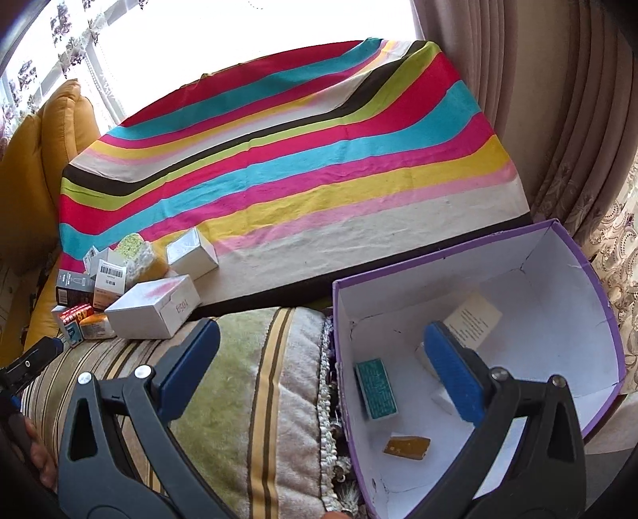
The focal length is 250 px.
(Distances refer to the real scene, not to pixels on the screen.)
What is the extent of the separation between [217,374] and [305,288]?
116mm

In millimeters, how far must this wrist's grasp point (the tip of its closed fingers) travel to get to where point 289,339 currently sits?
62

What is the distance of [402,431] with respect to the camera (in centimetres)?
20.6

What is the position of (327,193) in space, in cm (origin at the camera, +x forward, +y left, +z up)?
(29.6, -0.6, 6.8)

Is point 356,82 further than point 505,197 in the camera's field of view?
Yes

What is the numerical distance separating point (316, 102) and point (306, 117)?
72 millimetres

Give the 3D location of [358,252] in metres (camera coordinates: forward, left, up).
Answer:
(0.237, -0.034, -0.004)

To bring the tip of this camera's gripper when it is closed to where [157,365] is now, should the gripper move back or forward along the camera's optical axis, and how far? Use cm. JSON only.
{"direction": "back", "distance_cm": 6.2}

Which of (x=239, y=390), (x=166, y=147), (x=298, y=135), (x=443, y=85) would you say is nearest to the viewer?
(x=239, y=390)

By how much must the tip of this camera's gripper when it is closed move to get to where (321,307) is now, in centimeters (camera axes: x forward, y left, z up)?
(10.0, 0.3, -1.9)

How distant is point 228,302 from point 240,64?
24.58 inches

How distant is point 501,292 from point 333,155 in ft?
1.042

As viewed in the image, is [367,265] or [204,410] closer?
[204,410]

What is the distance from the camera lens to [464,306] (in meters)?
0.234

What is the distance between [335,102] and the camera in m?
0.467

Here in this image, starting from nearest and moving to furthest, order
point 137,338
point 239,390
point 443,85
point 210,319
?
point 210,319, point 239,390, point 137,338, point 443,85

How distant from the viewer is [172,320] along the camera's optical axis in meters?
0.176

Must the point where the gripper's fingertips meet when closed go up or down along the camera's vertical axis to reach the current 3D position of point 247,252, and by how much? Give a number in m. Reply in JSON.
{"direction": "up", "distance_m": 0.032}

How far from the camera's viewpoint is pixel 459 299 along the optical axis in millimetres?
287

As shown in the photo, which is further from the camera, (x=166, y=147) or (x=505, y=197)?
(x=166, y=147)

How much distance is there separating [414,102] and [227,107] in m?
0.479

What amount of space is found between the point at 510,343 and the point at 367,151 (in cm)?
34.2

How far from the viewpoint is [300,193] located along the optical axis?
30.5 centimetres

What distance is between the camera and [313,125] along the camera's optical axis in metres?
0.430

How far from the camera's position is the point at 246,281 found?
238 mm

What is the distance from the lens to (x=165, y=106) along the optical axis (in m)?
0.510

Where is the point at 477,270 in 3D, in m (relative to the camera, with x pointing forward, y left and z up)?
(0.259, -0.190, -0.027)
